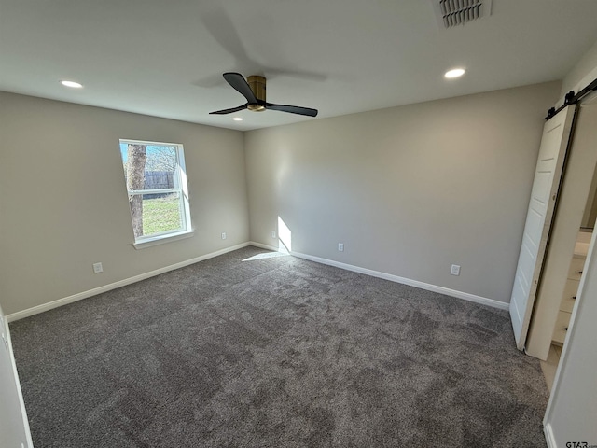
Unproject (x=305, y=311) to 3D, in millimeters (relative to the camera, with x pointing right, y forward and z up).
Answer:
(78, 2691, -967)

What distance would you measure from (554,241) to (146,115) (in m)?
4.56

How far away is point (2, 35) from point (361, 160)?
127 inches

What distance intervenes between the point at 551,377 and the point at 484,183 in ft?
5.76

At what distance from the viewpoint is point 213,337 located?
230 cm

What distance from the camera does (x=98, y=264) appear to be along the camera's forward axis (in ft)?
10.2

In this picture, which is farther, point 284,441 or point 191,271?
point 191,271

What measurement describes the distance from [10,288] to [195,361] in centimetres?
224

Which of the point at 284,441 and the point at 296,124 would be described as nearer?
the point at 284,441

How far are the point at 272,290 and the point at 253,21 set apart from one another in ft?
8.86

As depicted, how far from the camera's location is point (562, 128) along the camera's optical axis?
5.54ft

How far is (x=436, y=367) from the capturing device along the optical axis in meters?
1.90

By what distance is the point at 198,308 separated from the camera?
279 cm

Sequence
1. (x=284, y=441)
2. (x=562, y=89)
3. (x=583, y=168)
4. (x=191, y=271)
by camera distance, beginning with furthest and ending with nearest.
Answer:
(x=191, y=271) → (x=562, y=89) → (x=583, y=168) → (x=284, y=441)

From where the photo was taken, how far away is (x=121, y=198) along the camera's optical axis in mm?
3229

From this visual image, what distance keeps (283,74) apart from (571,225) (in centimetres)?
240

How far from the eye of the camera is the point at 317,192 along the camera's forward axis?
390 centimetres

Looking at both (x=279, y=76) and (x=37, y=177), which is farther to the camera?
(x=37, y=177)

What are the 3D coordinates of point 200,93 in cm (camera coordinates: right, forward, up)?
(-98, 241, 129)

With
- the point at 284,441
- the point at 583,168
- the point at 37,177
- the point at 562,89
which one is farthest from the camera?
the point at 37,177

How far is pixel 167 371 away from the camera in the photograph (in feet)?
6.24

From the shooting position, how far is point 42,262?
2.69 metres

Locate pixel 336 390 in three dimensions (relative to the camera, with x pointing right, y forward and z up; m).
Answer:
(0.27, 1.71, -1.17)
